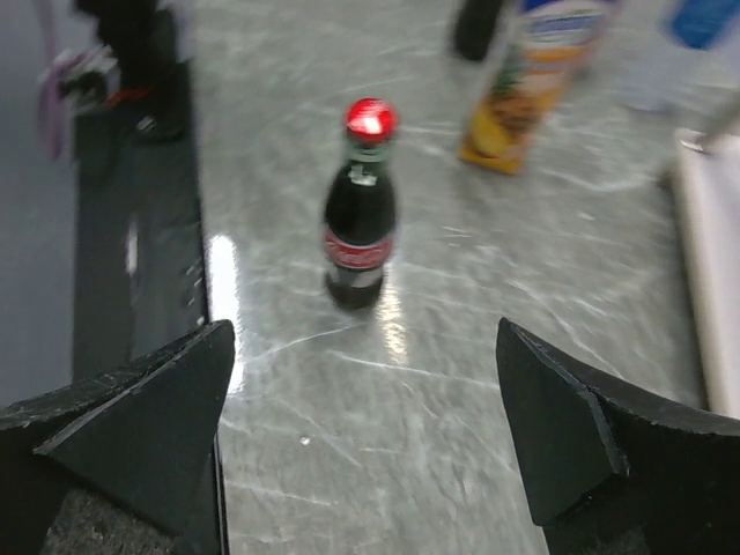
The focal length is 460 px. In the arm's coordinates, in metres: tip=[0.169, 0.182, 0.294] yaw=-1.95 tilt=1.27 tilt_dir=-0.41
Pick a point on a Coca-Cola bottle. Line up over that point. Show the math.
Coca-Cola bottle: pixel (361, 202)
Where the gripper would land: (350, 415)
Error right in the picture ≈ 0.001 m
Error up in the picture ≈ 0.111 m
Picture right, in the arm's axes = (cos(yaw), sin(yaw)) = (cos(-1.95), sin(-1.95)) = (-0.370, -0.929)
Picture up, in the arm's axes = (-sin(yaw), cos(yaw)) = (0.929, -0.370)
Move = error right · picture right + error up · picture up = 0.001 · (-0.370, -0.929) + 0.111 · (0.929, -0.370) = (0.103, -0.042) m
Goal = tip + move = (0.169, 0.182) + (0.103, -0.042) = (0.272, 0.140) m
Length of the move = √(0.103² + (-0.042)²) = 0.111 m
Already lined up (within 0.02 m)? 0.111 ≥ 0.02, so no
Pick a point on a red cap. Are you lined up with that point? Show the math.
Red cap: pixel (371, 116)
Where the gripper would land: (350, 415)
Error right in the picture ≈ 0.004 m
Error up in the picture ≈ 0.124 m
Picture right, in the arm's axes = (cos(yaw), sin(yaw)) = (cos(-1.95), sin(-1.95)) = (-0.370, -0.929)
Picture up, in the arm's axes = (-sin(yaw), cos(yaw)) = (0.929, -0.370)
Move = error right · picture right + error up · picture up = 0.004 · (-0.370, -0.929) + 0.124 · (0.929, -0.370) = (0.114, -0.050) m
Goal = tip + move = (0.169, 0.182) + (0.114, -0.050) = (0.283, 0.132) m
Length of the move = √(0.114² + (-0.050)²) = 0.124 m
Lined up (within 0.02 m)? 0.124 ≥ 0.02, so no
